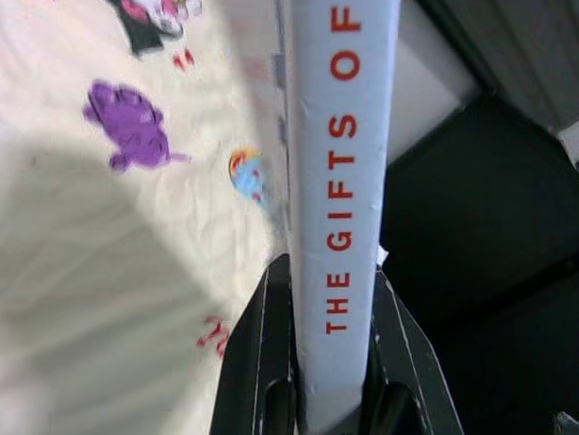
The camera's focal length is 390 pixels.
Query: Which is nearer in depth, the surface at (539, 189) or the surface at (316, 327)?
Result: surface at (316, 327)
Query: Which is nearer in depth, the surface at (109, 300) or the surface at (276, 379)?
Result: surface at (276, 379)
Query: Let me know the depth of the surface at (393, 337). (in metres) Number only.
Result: 0.072
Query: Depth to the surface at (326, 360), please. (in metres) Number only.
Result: 0.068
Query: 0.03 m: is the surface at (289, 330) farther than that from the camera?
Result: Yes.
